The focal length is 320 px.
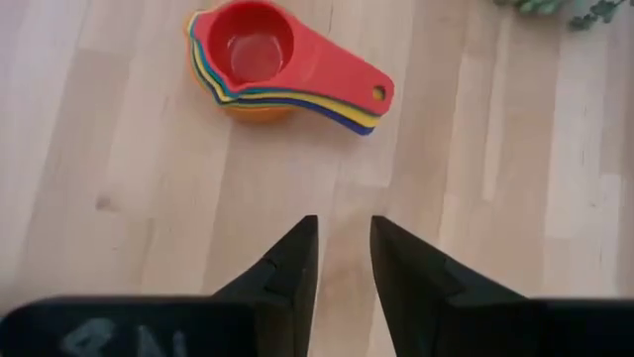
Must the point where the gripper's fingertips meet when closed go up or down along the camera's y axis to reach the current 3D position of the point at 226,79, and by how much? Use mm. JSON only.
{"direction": "up", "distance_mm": 82}

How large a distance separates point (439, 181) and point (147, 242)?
24.7 centimetres

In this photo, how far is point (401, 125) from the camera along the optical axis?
0.281m

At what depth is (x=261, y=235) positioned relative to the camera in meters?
0.262

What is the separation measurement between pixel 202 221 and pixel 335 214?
0.356 feet

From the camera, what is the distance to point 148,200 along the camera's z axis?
0.258 m

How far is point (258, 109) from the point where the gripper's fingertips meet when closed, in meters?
0.141

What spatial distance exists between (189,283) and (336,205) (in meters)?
0.133

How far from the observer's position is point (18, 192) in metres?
0.251

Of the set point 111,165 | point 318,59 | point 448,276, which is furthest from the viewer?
point 111,165

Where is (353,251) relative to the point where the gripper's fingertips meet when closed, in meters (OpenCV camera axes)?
(0.020, 0.042, 0.157)

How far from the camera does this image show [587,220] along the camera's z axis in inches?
11.19

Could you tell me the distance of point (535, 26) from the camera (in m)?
0.300

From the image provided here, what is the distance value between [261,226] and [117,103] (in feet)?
0.514

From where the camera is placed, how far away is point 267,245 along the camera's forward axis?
10.31 inches

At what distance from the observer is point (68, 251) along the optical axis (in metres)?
0.249

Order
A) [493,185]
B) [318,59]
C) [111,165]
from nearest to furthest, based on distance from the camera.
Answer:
1. [318,59]
2. [111,165]
3. [493,185]

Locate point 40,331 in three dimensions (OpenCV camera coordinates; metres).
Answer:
(-0.030, 0.016, 0.034)

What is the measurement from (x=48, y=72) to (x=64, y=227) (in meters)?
0.128

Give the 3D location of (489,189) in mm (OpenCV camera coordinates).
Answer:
(153, 10, 281)

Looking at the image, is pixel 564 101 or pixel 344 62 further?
pixel 564 101

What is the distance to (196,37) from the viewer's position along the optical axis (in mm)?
208

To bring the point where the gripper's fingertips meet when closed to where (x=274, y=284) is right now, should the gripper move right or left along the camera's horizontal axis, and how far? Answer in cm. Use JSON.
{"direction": "left", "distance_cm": 1.8}

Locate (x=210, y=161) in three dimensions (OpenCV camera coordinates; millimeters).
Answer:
(-87, -14, 265)

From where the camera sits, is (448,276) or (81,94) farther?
(81,94)

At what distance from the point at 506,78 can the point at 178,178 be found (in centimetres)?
30.3
